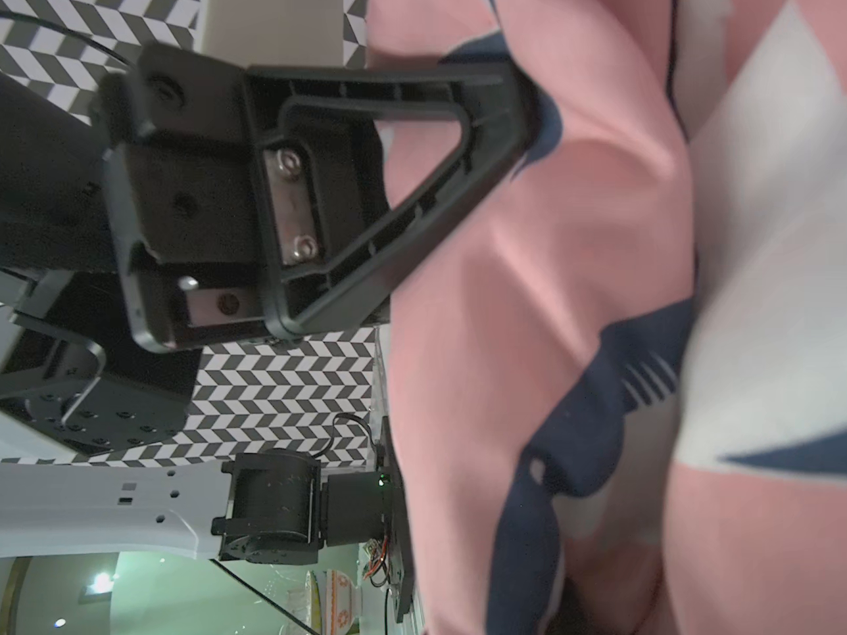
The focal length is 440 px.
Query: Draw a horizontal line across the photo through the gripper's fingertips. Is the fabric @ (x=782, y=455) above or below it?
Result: above
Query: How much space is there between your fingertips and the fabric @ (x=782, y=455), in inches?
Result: 2.5 inches
